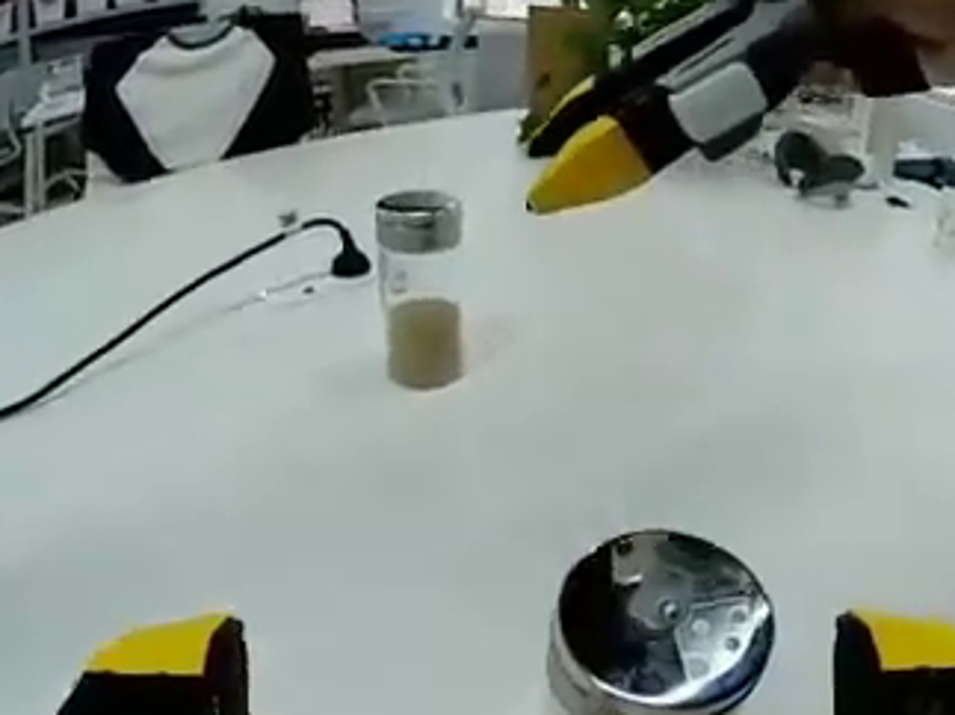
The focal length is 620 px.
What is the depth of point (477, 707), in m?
0.221
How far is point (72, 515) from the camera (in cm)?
27.3
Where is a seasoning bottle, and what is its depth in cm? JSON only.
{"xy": [418, 223], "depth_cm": 35.5}
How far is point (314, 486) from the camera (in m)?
0.324
